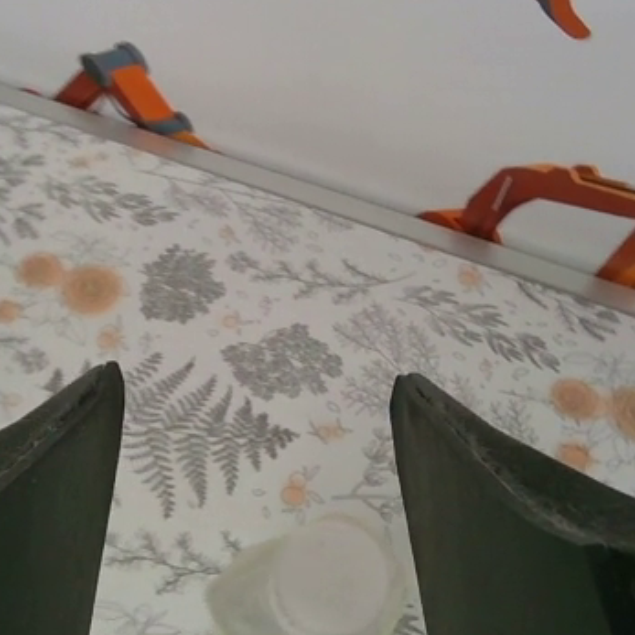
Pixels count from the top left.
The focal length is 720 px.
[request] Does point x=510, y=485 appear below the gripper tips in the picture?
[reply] yes
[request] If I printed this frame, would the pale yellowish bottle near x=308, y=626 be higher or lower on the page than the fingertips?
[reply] lower
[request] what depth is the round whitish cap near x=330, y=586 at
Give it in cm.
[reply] about 38.3cm
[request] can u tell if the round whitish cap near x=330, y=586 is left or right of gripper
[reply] right
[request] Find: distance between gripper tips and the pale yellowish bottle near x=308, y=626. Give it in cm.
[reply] about 27.3cm
